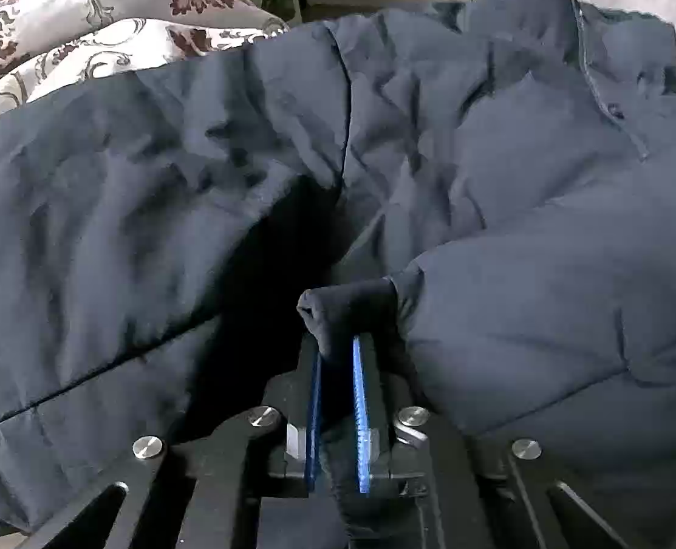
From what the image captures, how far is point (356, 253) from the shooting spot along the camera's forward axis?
15.9 cm

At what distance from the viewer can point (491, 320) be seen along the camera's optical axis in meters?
0.11

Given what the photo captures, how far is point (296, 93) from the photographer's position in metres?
0.20

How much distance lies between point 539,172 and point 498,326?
0.339 feet

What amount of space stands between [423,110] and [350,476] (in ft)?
0.62

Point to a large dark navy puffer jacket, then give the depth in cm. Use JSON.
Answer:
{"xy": [483, 177], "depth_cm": 17.5}

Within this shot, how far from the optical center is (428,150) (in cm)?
18.7

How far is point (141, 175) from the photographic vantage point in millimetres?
126

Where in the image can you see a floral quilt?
(45, 19)

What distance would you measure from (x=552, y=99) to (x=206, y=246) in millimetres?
212

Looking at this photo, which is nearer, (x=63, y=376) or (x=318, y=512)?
(x=63, y=376)

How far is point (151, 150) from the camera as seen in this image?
137 mm

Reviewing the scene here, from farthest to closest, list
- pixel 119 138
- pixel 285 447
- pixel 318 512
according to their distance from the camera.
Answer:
pixel 119 138 > pixel 318 512 > pixel 285 447

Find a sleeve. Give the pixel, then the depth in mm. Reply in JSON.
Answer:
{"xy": [345, 310], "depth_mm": 112}

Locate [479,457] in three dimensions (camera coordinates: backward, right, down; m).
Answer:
(-0.067, 0.029, 0.038)

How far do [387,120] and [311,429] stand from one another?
6.66 inches

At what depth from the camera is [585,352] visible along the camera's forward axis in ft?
0.31

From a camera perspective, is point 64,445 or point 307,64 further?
point 307,64

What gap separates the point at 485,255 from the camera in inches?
5.02

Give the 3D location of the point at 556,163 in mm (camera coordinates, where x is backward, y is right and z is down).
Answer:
(-166, 116, -57)
